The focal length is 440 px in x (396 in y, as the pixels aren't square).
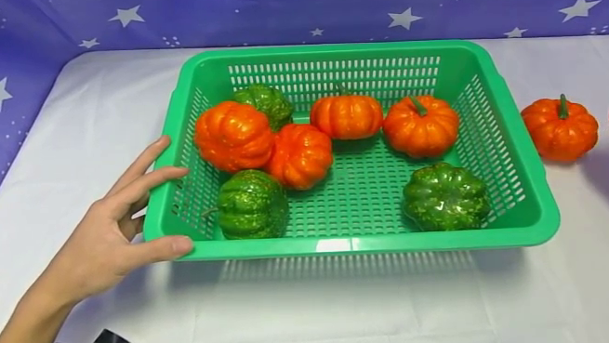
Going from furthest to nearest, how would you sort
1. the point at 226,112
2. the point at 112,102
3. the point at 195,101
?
1. the point at 112,102
2. the point at 195,101
3. the point at 226,112

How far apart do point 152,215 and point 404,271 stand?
0.250 m

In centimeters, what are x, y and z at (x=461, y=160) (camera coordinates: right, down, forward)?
(17.8, -1.5, 49.5)

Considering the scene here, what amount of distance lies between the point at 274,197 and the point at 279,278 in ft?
0.307

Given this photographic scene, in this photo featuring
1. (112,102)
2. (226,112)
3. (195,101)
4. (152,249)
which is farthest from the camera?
(112,102)

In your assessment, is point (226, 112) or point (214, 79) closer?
point (226, 112)

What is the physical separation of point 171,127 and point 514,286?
1.235 feet

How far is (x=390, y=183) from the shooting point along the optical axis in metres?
0.503

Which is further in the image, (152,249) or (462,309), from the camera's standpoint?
(462,309)

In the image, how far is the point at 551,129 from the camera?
18.80 inches

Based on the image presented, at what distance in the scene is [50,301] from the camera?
348 mm

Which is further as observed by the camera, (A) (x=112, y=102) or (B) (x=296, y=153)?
(A) (x=112, y=102)

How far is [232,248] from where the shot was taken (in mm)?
364

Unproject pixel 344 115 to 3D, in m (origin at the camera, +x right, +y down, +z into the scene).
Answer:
(0.043, -0.068, 0.467)

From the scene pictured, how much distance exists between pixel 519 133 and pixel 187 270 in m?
0.360

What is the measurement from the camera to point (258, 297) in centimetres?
44.8

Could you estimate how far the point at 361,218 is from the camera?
0.481 meters

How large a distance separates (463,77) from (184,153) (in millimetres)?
322

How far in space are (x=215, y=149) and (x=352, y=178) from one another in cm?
16.4

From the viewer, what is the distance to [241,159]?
1.419 feet

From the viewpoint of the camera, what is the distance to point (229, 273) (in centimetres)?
46.1

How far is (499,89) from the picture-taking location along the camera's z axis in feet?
1.439

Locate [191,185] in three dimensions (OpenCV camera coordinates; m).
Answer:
(-0.112, 0.014, 0.439)
